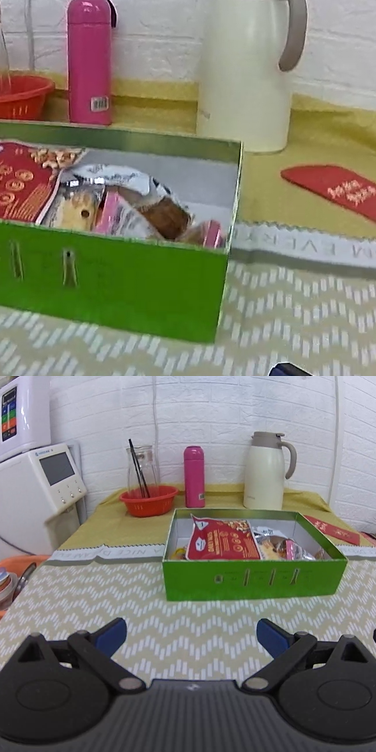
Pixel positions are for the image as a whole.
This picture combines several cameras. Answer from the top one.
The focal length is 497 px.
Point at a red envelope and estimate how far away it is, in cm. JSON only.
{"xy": [373, 204], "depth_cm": 49.0}
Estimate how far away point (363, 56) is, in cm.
63.3
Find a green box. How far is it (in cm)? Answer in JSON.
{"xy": [48, 277], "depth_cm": 31.1}
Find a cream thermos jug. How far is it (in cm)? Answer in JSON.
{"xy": [247, 57], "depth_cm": 58.0}
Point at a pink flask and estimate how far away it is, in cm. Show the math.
Position in the image: (91, 61)
Opposite edges: (67, 59), (111, 59)
Size in the image = 111 - 67 = 44 px
Actual size: about 6.3 cm
Distance = focal length * actual size / size in the image = 497 * 6.3 / 44 = 71.2 cm
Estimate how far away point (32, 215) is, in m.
0.35
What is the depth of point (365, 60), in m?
0.64
